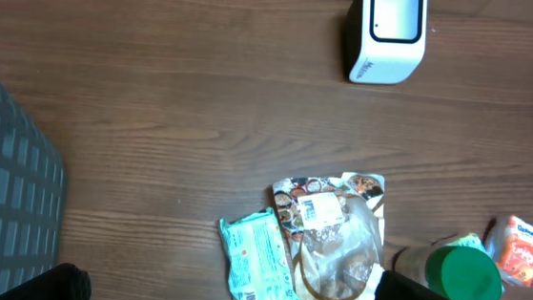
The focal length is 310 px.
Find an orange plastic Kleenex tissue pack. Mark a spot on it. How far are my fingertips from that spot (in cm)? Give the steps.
Where the fingertips would meet: pixel (226, 282), depth ≈ 9.5 cm
Orange plastic Kleenex tissue pack: pixel (508, 244), depth ≈ 38.6 cm
Forward = object depth − fingertip depth = 38.6 − 9.5 = 29.1 cm
Right of the fingertips ≈ 35.3 cm
Down from the fingertips ≈ 5.6 cm
Straight-line distance = √(forward² + right² + down²) = √(29.1² + 35.3² + 5.6²) = 46.1 cm
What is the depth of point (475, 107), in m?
0.467
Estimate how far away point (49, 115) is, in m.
0.414
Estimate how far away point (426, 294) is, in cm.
7.5
